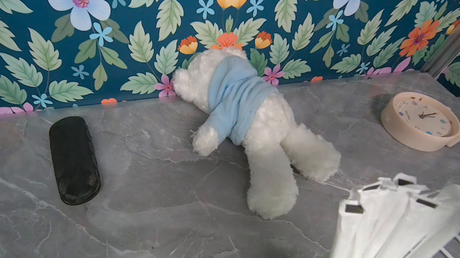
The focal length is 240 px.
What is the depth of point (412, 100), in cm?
50.9
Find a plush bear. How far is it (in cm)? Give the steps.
Pixel: (244, 105)
Edges: (188, 67), (295, 181)
Apparent span = sqrt((295 - 188)**2 + (181 - 67)**2) = 156 px
True span ~ 25.6 cm
Depth = focal length * true span / apparent span = 240 * 25.6 / 156 = 39.4 cm
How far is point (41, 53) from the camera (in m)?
0.404
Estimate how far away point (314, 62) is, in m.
0.547
